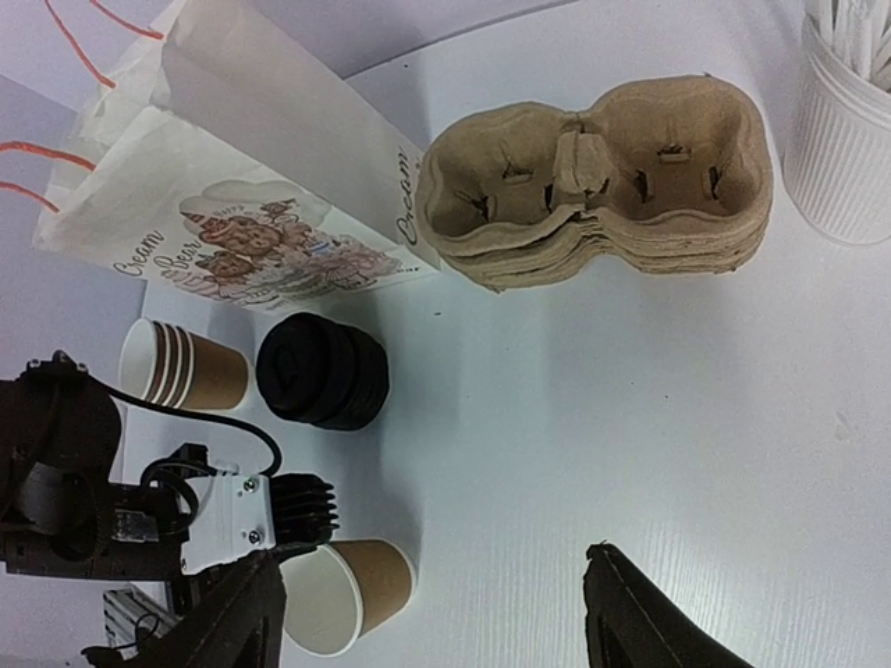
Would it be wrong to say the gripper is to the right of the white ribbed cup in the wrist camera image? yes
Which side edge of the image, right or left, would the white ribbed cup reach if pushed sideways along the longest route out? left
